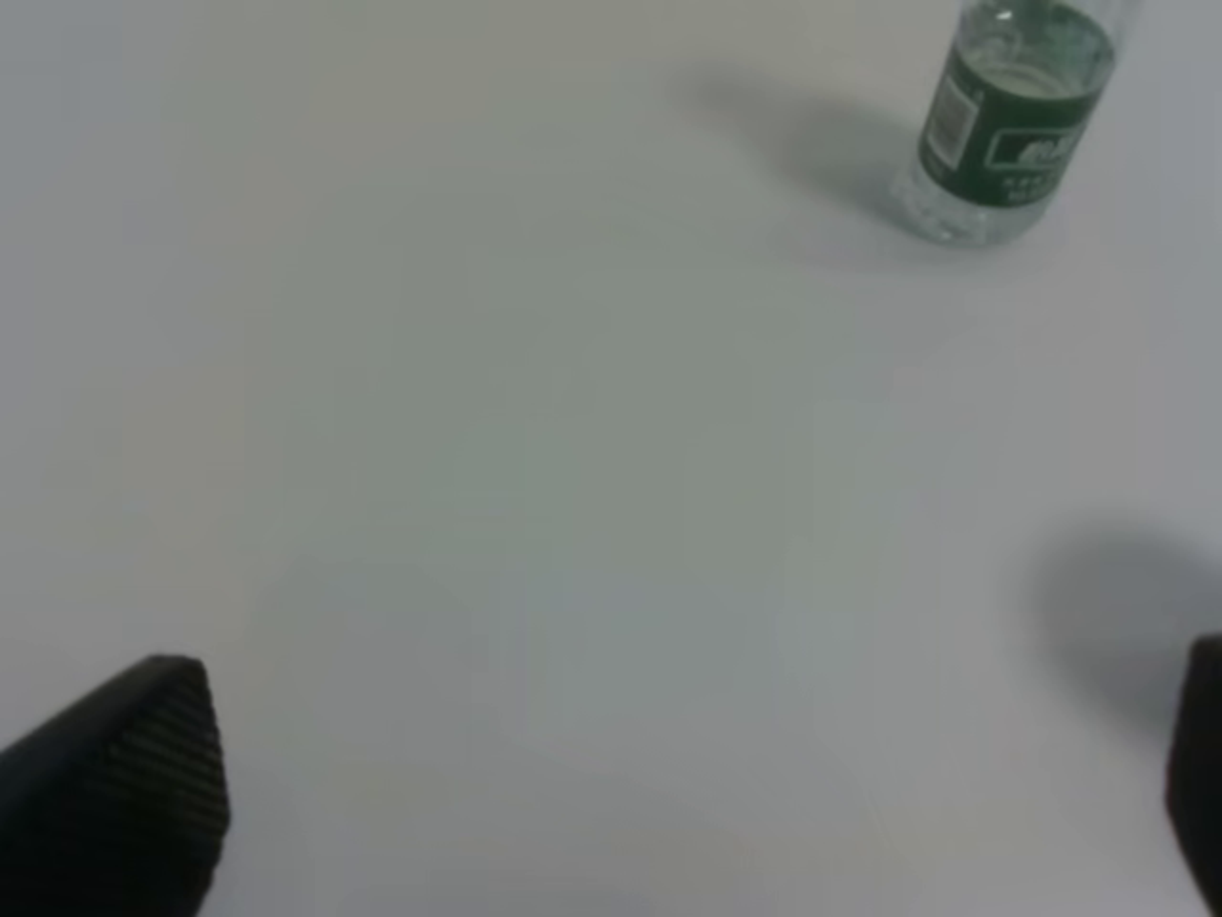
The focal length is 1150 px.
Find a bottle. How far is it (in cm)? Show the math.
Position in the image: (1003, 127)
Edge pixels: (941, 81), (1082, 139)
Span in the image = √((1082 − 941)² + (139 − 81)²) = 152 px
True span ≈ 5.7 cm
Distance = focal length × true span ÷ span in the image = 1150 × 5.7 ÷ 152 = 43.1 cm
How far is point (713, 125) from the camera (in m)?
0.506
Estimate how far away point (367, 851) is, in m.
0.317
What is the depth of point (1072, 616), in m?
0.377
